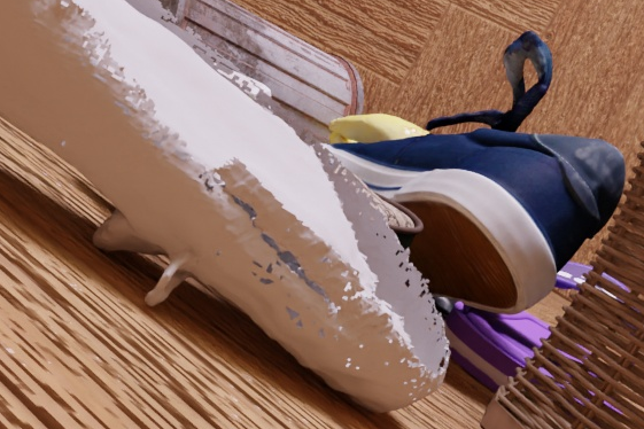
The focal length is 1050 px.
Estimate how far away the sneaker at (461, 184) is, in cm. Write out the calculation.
Edge pixels: (374, 115), (512, 313)
Physical size parallel to the image plane ~ 14.9 cm
Apparent size = sqrt((512 - 374)**2 + (313 - 115)**2) = 241 px
Depth = focal length * physical size / apparent size = 1050 * 14.9 / 241 = 64.9 cm
